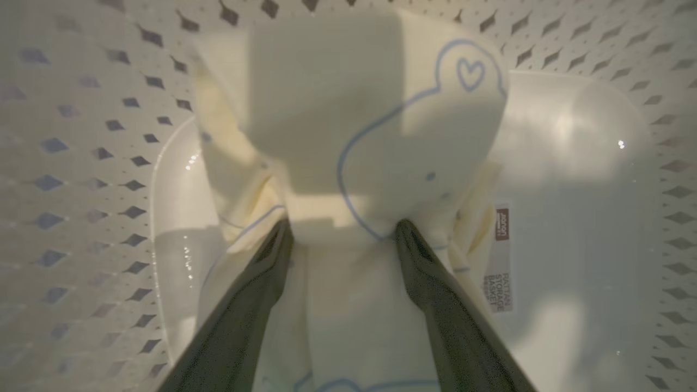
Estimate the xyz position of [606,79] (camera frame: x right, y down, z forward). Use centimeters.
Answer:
(14.6, -6.4, 14.0)

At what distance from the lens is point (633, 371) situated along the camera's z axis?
0.562ft

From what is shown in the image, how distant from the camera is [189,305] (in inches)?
5.61

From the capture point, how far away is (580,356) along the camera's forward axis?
165 mm

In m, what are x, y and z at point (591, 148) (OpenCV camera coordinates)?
(0.143, -0.026, 0.149)

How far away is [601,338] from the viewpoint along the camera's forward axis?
0.543 feet

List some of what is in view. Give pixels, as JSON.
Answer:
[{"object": "basket", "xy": [81, 163]}, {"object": "clothes", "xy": [371, 136]}]

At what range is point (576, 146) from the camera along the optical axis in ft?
0.486

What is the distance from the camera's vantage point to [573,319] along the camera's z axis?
0.162 meters

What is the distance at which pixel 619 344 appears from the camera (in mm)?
168

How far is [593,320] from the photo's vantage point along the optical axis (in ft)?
0.537
